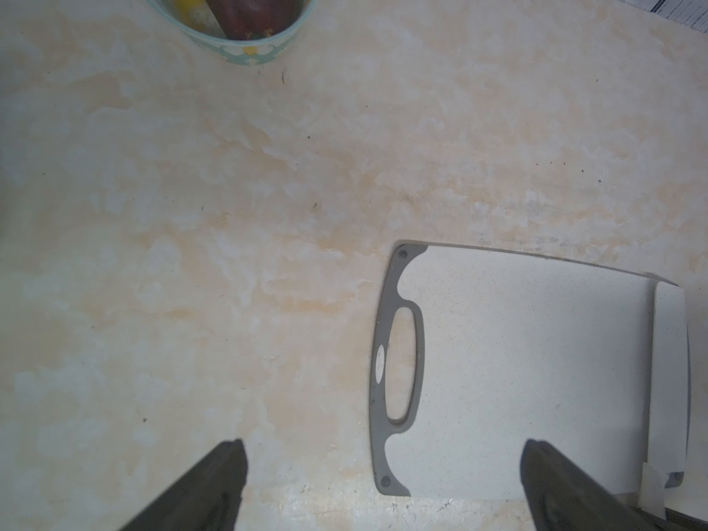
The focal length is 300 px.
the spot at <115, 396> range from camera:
214 mm
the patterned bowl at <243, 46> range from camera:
206 mm
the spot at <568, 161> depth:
296 mm
